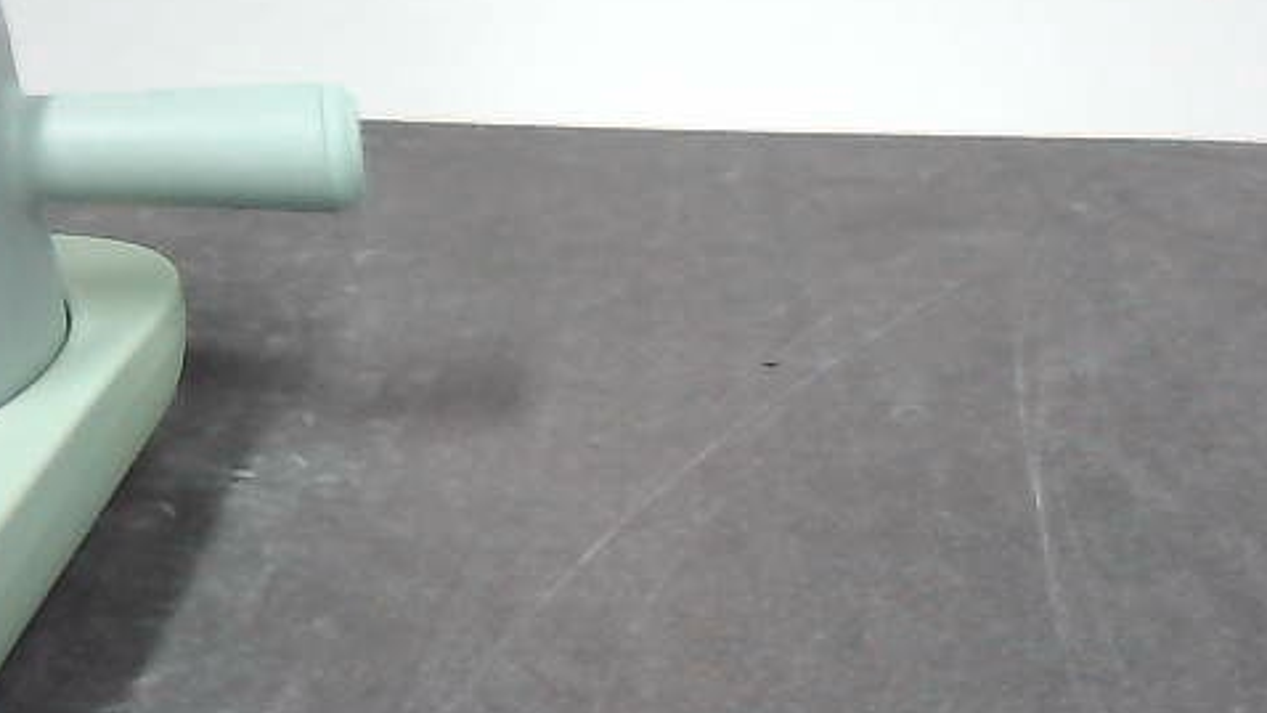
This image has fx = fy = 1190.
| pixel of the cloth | Not visible |
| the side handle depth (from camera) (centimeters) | 29.7 |
